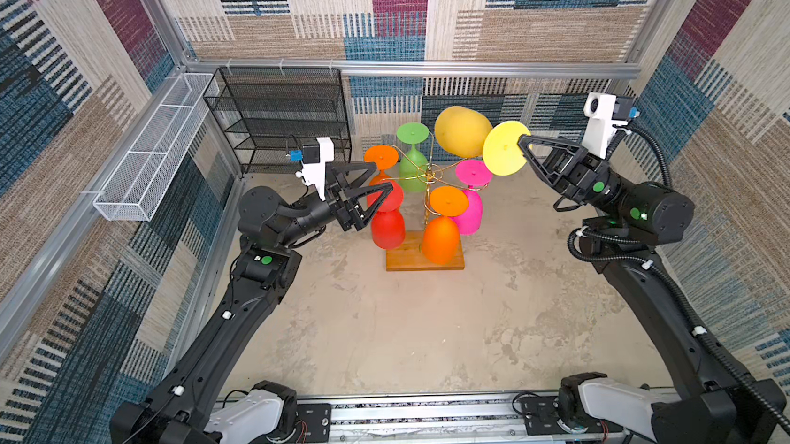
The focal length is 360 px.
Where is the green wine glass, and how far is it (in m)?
(412, 177), 0.771 m
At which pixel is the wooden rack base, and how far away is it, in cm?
(404, 257), 99.4 cm
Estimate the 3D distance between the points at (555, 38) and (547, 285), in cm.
65.7
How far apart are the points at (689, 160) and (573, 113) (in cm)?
39.1
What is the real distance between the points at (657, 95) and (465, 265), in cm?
65.0
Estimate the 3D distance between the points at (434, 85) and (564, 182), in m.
0.66
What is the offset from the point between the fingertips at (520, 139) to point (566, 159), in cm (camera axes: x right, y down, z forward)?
6.4, 2.8, 0.1
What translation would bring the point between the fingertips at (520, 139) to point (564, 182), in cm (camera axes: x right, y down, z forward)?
5.6, 6.1, -1.0
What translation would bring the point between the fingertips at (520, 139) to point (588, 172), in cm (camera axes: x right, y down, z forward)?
7.7, 4.9, -2.9
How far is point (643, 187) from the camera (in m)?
0.47
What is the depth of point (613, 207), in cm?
51.2
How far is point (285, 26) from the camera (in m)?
0.90
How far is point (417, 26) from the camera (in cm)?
90.4
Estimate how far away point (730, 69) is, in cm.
69.8
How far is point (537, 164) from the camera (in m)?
0.49
